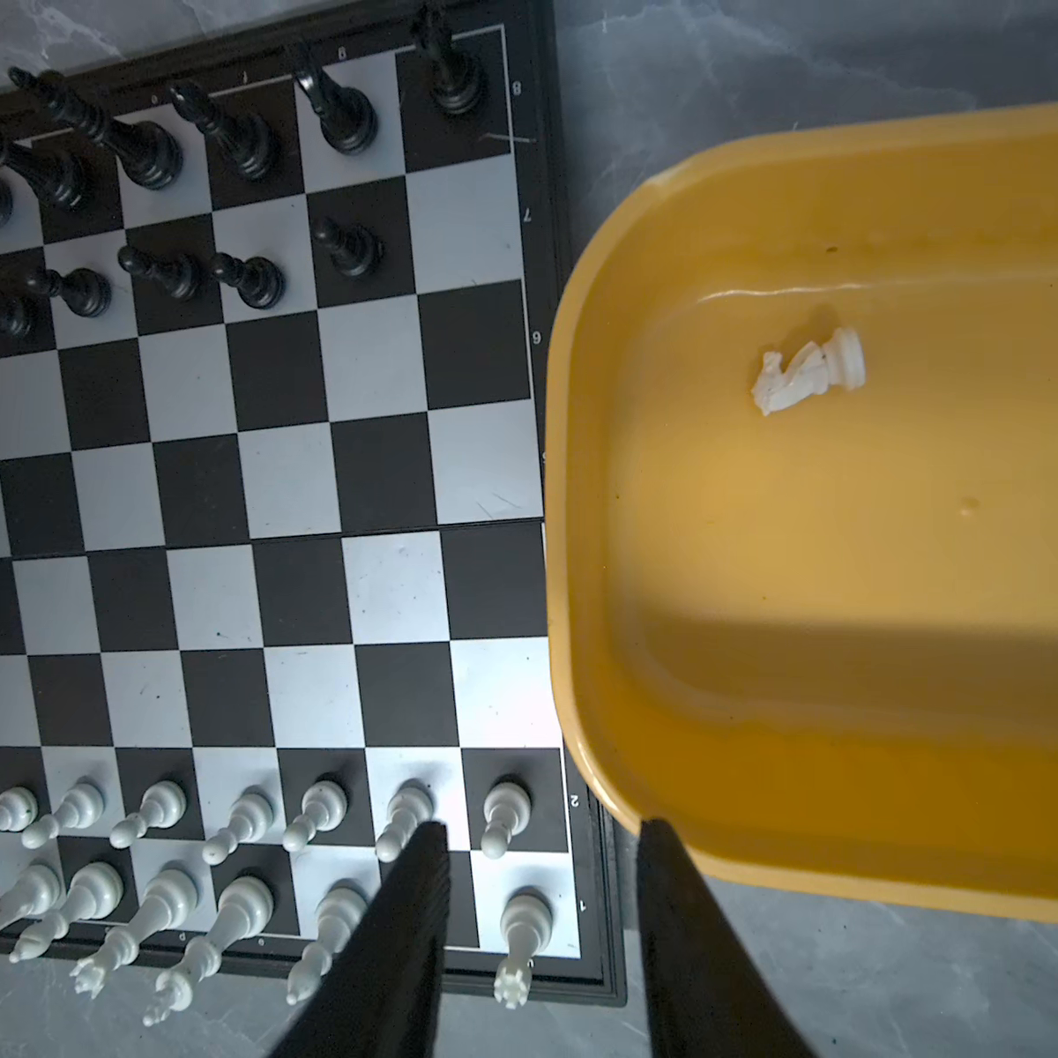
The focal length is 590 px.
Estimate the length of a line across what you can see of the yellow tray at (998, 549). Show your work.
Actual size ~ 16.5 cm
Edge pixels: (951, 117), (1035, 921)
Size in the image = sqrt((1035 - 951)**2 + (921 - 117)**2) = 808 px
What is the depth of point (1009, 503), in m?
0.18
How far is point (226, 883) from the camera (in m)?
0.23
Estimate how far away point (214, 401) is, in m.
0.21
